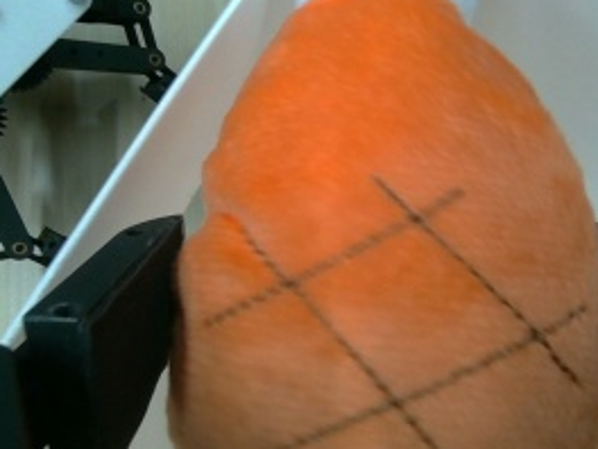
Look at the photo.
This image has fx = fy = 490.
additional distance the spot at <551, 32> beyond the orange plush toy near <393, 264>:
8.4cm
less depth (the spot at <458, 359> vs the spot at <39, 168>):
the spot at <458, 359>
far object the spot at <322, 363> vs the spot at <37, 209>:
the spot at <37, 209>
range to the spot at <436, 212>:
6.5cm
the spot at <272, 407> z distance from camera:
6.4cm
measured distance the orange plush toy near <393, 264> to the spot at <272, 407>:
2.4cm
